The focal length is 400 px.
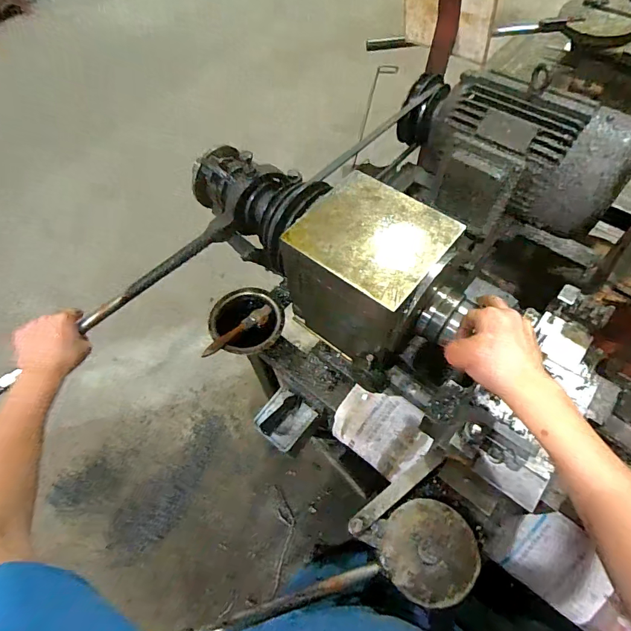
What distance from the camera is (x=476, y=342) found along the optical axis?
1.313 feet

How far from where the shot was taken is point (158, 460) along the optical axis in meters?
1.379

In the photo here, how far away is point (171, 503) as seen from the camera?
1281mm

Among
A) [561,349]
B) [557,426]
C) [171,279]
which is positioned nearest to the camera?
[557,426]

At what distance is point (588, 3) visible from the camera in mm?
1080

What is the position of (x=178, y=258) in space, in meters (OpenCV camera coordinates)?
(-0.205, -0.086, 0.598)

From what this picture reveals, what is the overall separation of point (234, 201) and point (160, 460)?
1.114 m

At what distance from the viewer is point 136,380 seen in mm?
1451

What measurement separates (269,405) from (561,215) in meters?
0.588

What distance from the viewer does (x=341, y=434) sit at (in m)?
0.708

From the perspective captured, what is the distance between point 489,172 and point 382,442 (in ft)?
1.480

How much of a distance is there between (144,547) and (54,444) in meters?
0.428

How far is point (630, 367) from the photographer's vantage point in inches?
24.99

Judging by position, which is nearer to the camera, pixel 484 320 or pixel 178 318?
pixel 484 320

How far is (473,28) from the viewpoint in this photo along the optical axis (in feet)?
2.604

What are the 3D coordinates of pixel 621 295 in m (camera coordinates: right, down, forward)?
(0.438, -0.028, 0.570)

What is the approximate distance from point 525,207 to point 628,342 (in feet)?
0.840

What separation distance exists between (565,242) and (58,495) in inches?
62.62

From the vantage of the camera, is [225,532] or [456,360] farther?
[225,532]

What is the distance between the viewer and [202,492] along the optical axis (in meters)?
1.305

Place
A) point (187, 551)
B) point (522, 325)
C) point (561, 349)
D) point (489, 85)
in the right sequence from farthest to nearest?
point (187, 551) → point (489, 85) → point (561, 349) → point (522, 325)

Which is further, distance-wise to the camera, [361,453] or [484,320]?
[361,453]

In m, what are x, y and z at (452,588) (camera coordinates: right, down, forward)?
(0.141, 0.281, 0.410)
